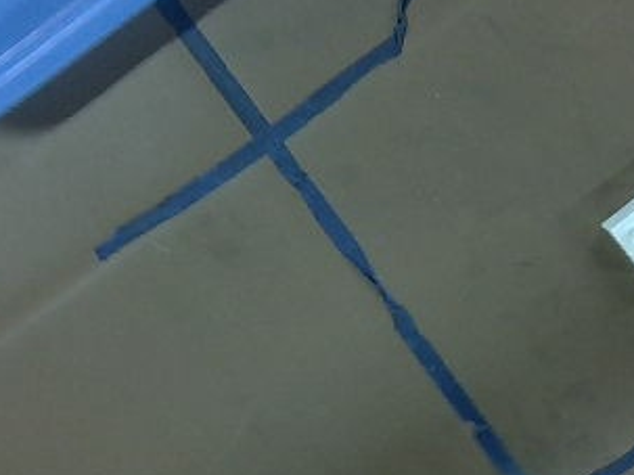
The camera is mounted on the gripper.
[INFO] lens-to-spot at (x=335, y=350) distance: 48.7 cm
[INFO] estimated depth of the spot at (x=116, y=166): 47.8 cm
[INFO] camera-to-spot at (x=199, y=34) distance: 46.4 cm
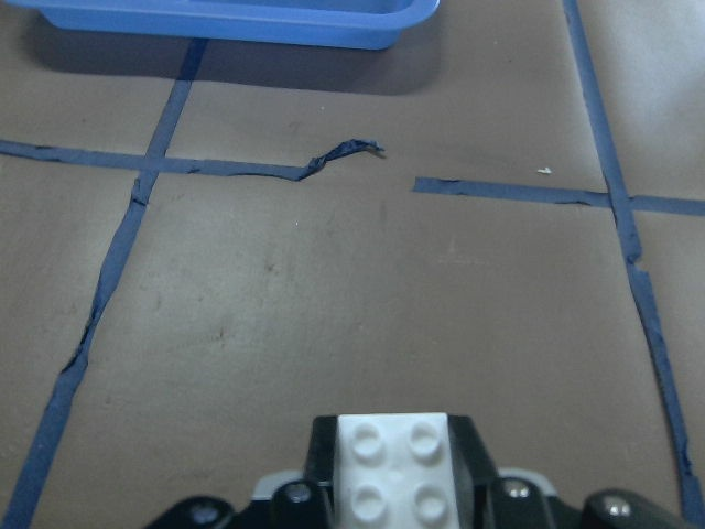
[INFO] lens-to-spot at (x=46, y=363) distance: 20.6 cm
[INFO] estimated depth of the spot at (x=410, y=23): 28.0 cm
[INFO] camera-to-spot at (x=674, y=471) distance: 19.2 cm
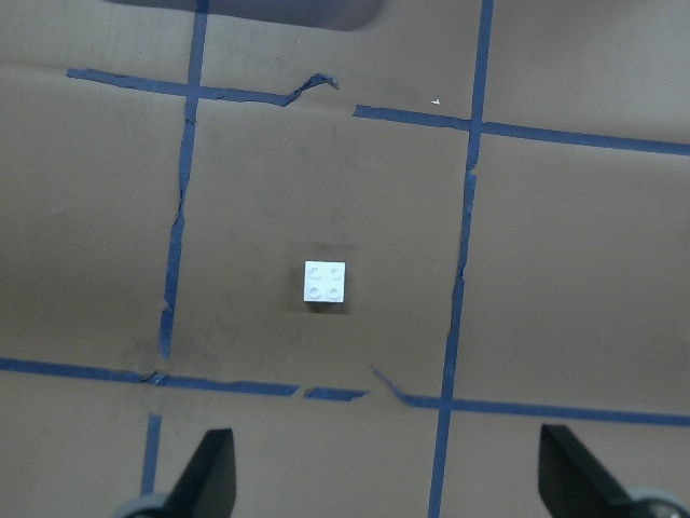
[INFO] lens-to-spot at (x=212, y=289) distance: 41.0 cm
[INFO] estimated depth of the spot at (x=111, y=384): 40.3 cm
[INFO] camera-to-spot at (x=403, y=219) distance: 42.2 cm
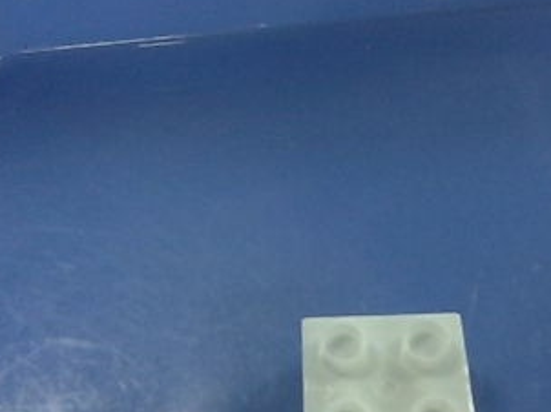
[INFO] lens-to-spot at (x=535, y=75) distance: 23.2 cm
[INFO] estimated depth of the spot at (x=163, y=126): 22.9 cm
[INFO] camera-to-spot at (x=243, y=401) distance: 18.1 cm
